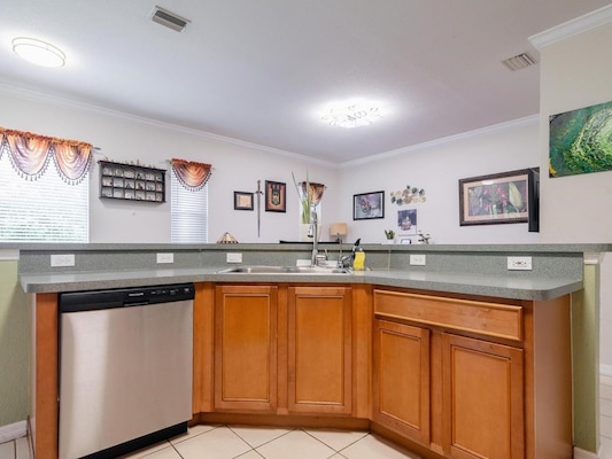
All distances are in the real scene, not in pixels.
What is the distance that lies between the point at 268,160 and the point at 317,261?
12.7 feet

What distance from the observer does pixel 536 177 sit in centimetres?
345

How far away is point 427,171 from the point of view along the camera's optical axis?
5637 mm

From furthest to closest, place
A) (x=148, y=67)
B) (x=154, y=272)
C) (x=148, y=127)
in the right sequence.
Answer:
(x=148, y=127) → (x=148, y=67) → (x=154, y=272)

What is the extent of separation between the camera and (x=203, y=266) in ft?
7.93

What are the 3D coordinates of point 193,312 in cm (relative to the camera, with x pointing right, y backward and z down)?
(-65, -184, 48)

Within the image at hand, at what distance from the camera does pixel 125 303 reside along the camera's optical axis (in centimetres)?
159

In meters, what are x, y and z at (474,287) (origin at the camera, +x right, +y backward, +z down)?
(0.72, -1.39, 0.25)

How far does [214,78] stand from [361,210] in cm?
404

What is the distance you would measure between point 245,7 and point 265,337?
2.33m

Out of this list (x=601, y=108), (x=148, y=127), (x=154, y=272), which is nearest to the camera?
(x=154, y=272)

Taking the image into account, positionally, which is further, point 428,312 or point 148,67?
point 148,67

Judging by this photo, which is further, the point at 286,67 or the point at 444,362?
the point at 286,67

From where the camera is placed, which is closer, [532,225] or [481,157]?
[532,225]

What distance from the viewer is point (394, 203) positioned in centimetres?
609

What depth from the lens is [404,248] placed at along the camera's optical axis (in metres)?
2.28

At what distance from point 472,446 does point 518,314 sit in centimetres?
64

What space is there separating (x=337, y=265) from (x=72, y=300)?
5.35 ft

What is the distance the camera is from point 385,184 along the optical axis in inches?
246

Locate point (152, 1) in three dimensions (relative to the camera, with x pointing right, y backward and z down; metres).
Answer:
(-1.11, -2.32, -1.64)

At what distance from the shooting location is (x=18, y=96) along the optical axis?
142 inches

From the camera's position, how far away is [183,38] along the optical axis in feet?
8.95

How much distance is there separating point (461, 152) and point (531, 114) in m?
1.04
